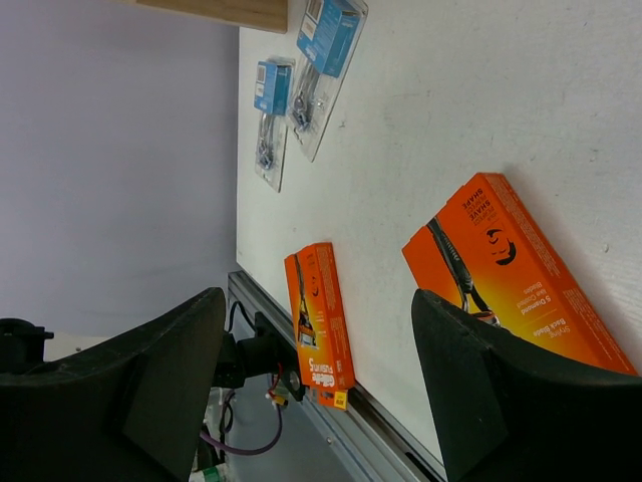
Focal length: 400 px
**how far the orange box at (x=311, y=268) from gripper fingers
I need it in mm. No need to be exact. Just the number.**
345

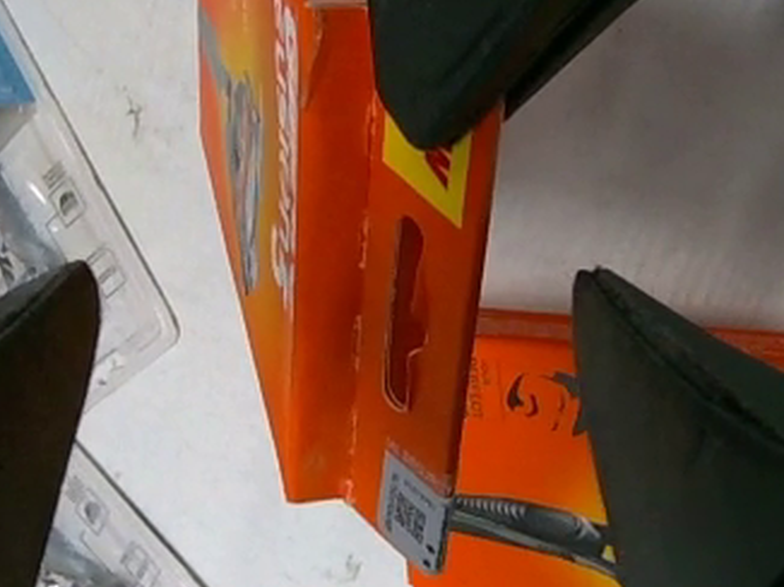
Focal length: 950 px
**how far the orange box at (x=357, y=232) from gripper fingers
I need it in mm. No need to be exact. Just the number.**
8

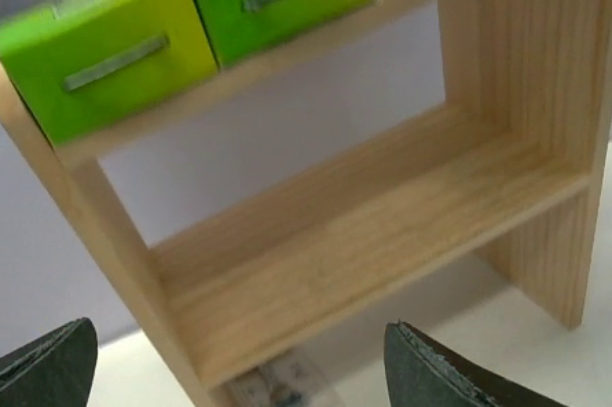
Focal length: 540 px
**how far the box at (x=102, y=37) from gripper fingers
I need it in mm. No need to be exact. Just the number.**
183

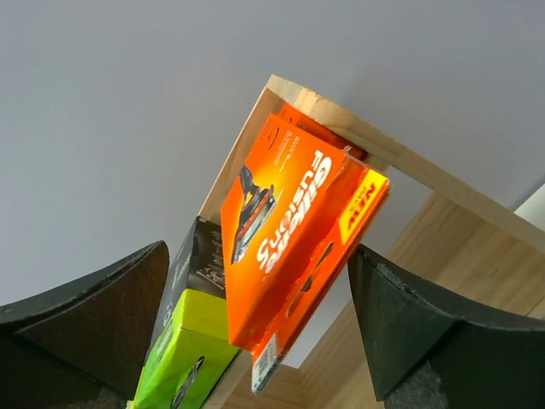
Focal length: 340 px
**how far the box at (x=190, y=354) from gripper fingers
I need it in mm. No need to be exact. Just the number.**
151

